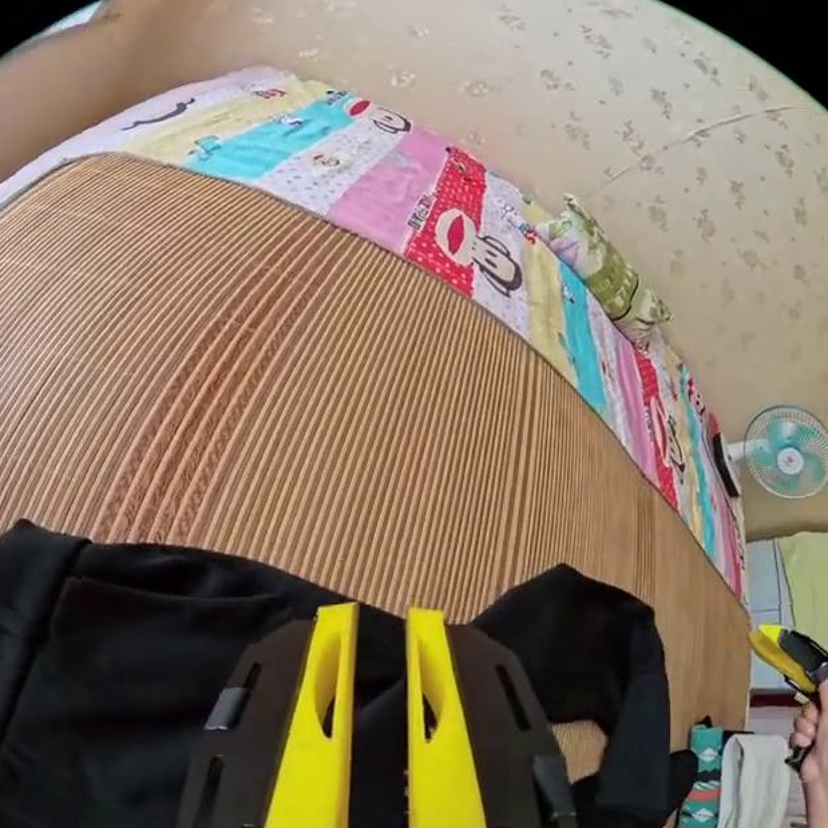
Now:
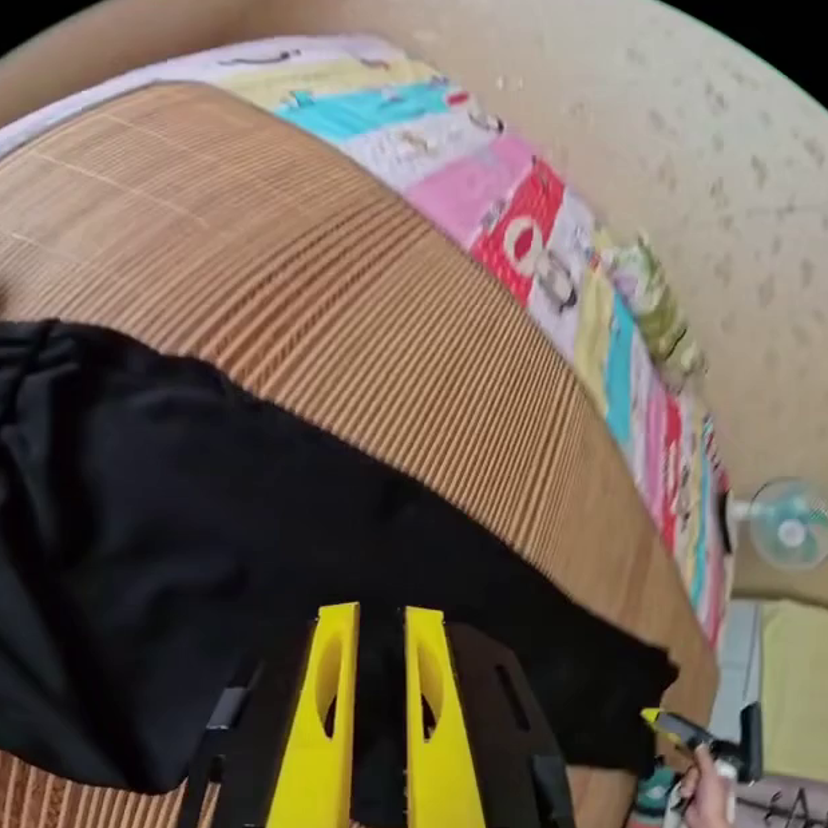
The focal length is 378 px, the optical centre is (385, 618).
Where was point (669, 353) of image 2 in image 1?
[627, 309]
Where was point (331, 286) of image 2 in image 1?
[278, 320]
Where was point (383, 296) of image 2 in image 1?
[330, 318]
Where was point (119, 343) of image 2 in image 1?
moved
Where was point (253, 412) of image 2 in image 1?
moved
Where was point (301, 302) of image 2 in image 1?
[253, 341]
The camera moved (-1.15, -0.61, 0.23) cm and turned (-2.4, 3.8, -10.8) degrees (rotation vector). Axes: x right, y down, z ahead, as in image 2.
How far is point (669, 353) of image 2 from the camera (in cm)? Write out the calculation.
Match in image 1: (627, 309)
Lens distortion: too large to triangulate
Depth by eye: about 54.0 cm
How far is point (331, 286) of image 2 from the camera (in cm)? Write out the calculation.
Match in image 1: (278, 320)
Lens distortion: too large to triangulate
Depth by eye: about 21.9 cm
